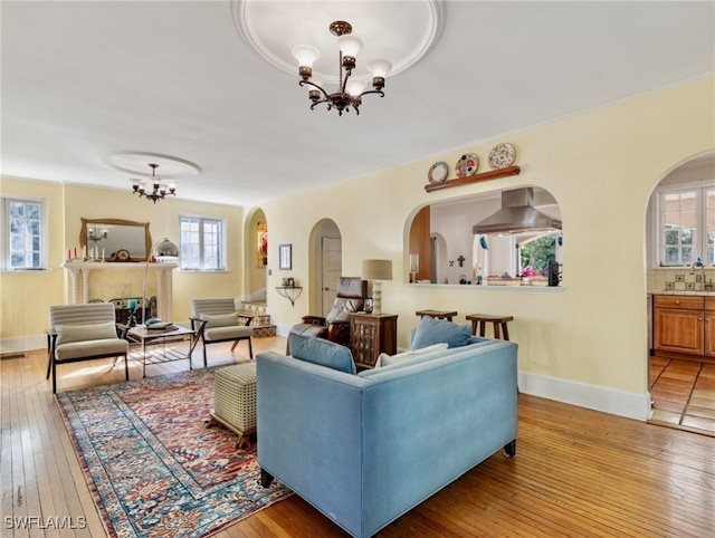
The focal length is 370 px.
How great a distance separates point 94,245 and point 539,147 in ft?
23.6

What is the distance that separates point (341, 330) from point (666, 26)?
168 inches

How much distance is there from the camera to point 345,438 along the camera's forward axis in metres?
1.62

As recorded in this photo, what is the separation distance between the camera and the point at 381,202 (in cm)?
541

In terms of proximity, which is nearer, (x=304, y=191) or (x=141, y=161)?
(x=141, y=161)

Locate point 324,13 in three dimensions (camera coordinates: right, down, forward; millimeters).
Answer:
(-188, -1456, 2082)

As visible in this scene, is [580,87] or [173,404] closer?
[580,87]

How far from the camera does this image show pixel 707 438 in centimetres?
280

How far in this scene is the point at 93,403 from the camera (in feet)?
11.9

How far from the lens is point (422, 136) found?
4.08 m

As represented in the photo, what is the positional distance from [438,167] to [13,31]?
3955 millimetres

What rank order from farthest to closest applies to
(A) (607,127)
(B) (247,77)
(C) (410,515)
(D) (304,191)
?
(D) (304,191)
(A) (607,127)
(B) (247,77)
(C) (410,515)

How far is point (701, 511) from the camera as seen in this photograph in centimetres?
196

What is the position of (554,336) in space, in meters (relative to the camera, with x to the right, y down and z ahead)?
(2.00, 0.69, 3.70)

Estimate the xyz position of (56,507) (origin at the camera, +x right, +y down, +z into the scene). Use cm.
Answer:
(-167, 132, 202)

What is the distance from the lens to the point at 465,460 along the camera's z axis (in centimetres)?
212

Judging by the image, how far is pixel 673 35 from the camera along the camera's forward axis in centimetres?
235

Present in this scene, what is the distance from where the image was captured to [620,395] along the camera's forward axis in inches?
129

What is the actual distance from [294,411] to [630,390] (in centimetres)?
306

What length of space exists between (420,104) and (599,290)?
240 centimetres

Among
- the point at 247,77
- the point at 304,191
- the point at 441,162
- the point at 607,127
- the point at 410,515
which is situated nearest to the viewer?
the point at 410,515

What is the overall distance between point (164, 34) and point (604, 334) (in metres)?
4.21
